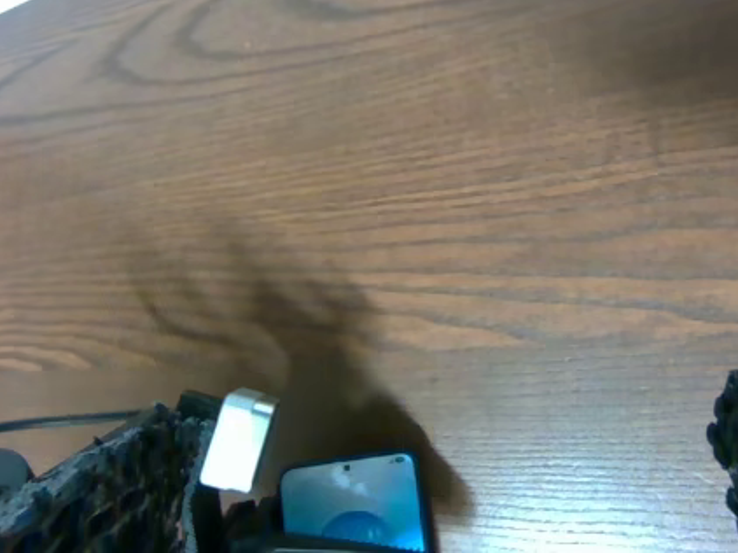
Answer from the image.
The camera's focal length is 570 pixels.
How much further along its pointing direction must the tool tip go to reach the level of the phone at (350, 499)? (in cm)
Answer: 13.6 centimetres
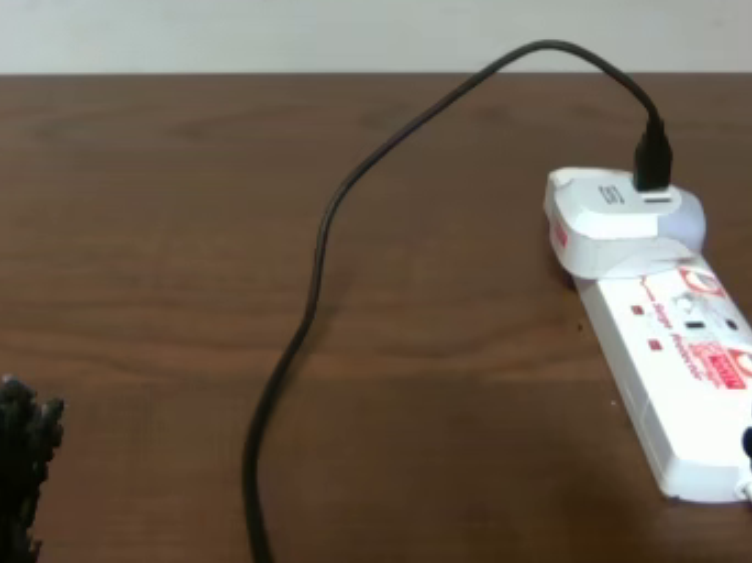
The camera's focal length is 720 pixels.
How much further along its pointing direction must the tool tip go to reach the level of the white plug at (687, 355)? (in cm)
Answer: 17.0 centimetres
